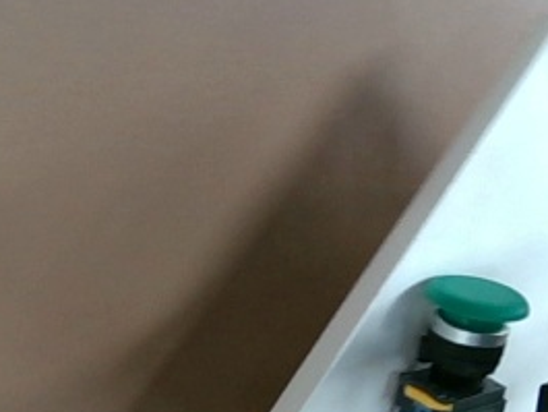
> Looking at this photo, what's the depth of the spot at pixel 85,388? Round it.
Depth: 31 cm.
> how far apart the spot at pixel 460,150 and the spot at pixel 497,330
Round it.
Roughly 7 cm.
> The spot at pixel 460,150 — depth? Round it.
Around 30 cm.
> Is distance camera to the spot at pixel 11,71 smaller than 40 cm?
yes
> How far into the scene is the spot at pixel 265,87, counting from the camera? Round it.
Close to 34 cm.
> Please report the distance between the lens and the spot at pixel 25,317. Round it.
Roughly 29 cm from the viewpoint.
